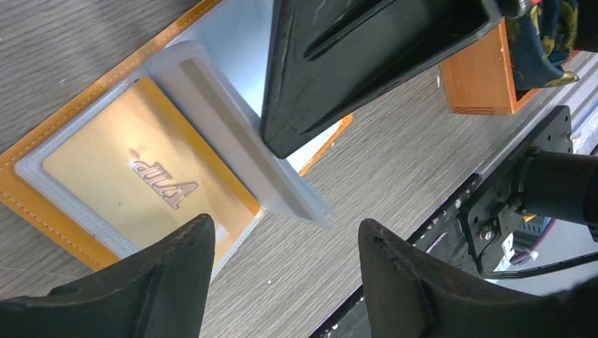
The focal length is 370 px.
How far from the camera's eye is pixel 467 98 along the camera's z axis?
0.909 ft

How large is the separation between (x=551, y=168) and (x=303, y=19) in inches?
12.56

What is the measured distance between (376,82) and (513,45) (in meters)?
0.17

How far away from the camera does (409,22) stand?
11.5 centimetres

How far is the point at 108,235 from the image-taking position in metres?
0.15

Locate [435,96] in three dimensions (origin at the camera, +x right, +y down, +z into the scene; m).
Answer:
(0.104, -0.055, 0.284)

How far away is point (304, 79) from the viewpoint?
0.385ft

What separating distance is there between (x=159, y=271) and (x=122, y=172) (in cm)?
7.7

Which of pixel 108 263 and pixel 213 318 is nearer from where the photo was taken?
pixel 108 263

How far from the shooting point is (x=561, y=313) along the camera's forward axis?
42mm

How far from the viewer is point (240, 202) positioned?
184 millimetres

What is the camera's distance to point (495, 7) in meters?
0.10

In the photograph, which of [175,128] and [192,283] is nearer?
[192,283]

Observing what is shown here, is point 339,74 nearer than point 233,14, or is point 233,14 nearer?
point 339,74

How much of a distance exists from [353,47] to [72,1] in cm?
11.5

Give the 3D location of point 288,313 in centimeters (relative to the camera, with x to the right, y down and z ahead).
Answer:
(-0.7, 9.3, 23.2)

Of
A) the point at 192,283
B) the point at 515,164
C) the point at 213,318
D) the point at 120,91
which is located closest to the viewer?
the point at 192,283

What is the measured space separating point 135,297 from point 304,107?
0.251ft

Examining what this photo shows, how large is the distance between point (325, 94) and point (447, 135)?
210mm

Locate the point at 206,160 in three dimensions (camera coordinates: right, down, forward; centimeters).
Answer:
(-4.3, -0.4, 17.0)

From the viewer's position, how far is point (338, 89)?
0.12 meters

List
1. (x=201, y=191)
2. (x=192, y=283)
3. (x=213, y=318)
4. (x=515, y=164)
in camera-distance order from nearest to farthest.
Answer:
(x=192, y=283) < (x=201, y=191) < (x=213, y=318) < (x=515, y=164)

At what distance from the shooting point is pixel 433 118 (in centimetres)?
28.6
